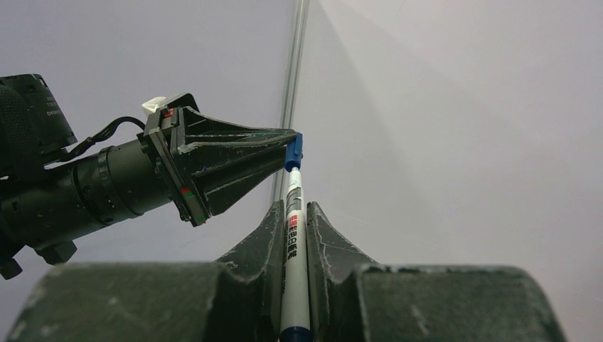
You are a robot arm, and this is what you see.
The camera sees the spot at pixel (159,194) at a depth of 23.0 centimetres.
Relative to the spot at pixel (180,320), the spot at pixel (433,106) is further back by 70.3 centimetres.
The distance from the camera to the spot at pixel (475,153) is 68.6 centimetres.
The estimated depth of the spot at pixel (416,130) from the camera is 75.8 centimetres.
